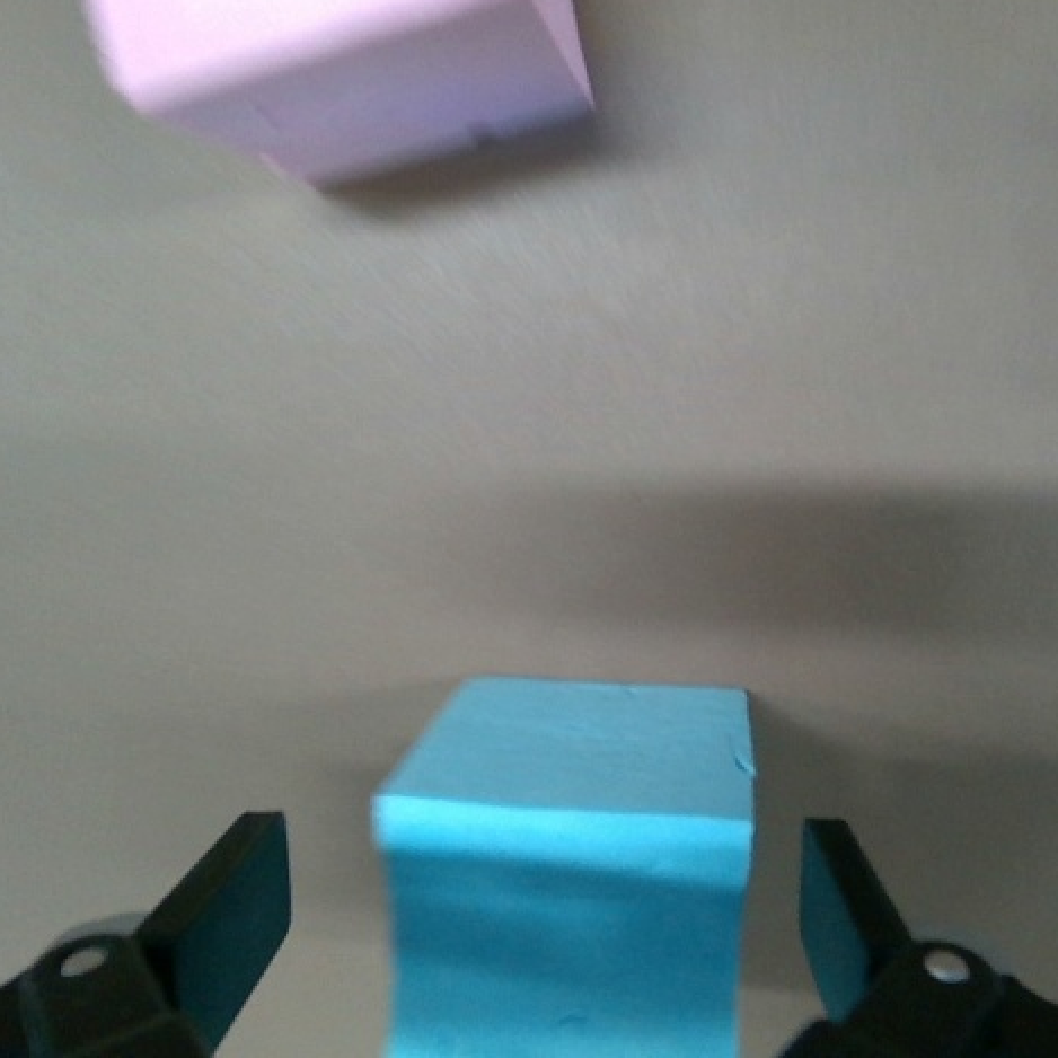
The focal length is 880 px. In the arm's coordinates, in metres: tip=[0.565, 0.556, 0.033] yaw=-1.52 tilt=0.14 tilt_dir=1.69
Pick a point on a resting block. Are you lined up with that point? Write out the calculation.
Resting block: pixel (567, 822)
Where the gripper would land: (552, 837)
Error right in the image ~ 0.006 m
Error up in the image ~ 0.011 m
Image right, in the arm's axes = (cos(yaw), sin(yaw)) = (cos(-1.52), sin(-1.52)) = (0.051, -0.999)
Image up, in the arm's axes = (-sin(yaw), cos(yaw)) = (0.999, 0.051)
Move = error right * image right + error up * image up = 0.006 * (0.051, -0.999) + 0.011 * (0.999, 0.051) = (0.011, -0.005) m
Target = tip + move = (0.565, 0.556) + (0.011, -0.005) = (0.576, 0.551) m
Length of the move = sqrt(0.011**2 + (-0.005)**2) = 0.012 m
Lined up (within 0.02 m)? 0.012 < 0.02, so yes
